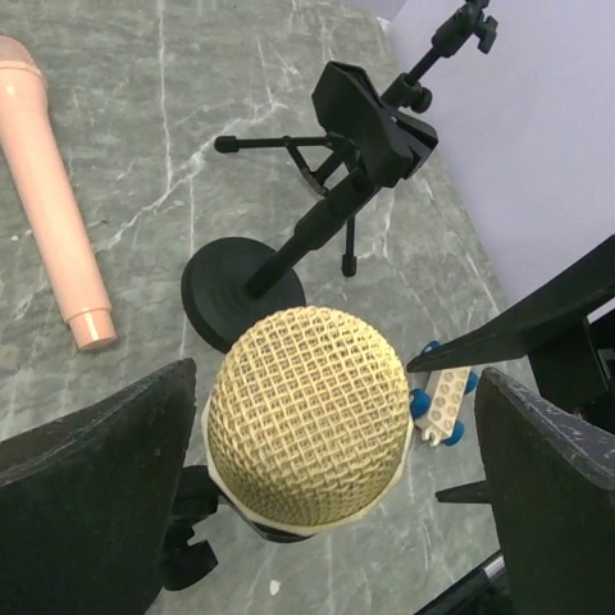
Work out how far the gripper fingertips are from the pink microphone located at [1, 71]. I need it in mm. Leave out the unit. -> 377
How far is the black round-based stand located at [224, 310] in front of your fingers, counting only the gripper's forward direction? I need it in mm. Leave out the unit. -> 197
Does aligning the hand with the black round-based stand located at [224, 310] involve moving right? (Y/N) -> N.
